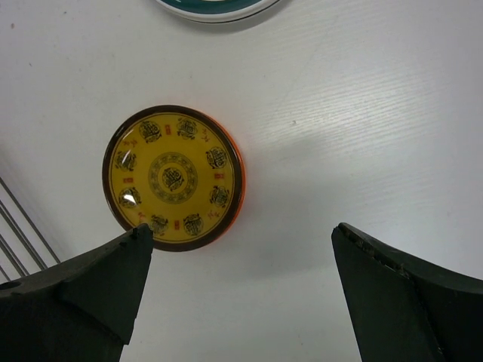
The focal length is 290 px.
| fingertip plane to the yellow plate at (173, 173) | 5.2 inches |
| the yellow plate side-to-side offset from the jaws | left by 2.8 inches |
